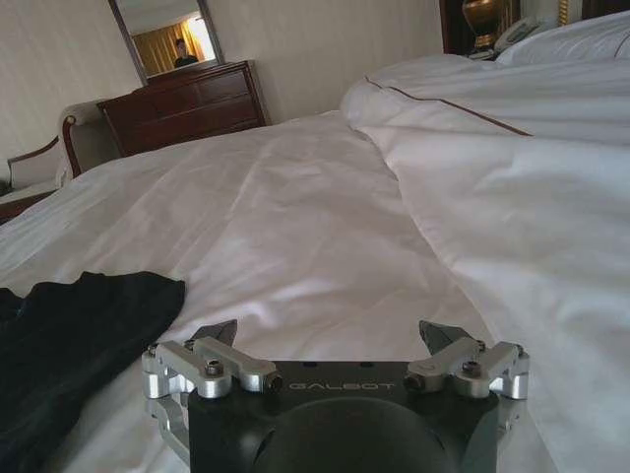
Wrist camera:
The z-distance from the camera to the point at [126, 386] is 35 centimeters.
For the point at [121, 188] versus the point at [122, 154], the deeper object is the point at [122, 154].
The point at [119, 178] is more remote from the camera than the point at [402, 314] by 80 centimeters.
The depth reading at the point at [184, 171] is 101 centimeters.
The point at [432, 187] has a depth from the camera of 47 centimeters.
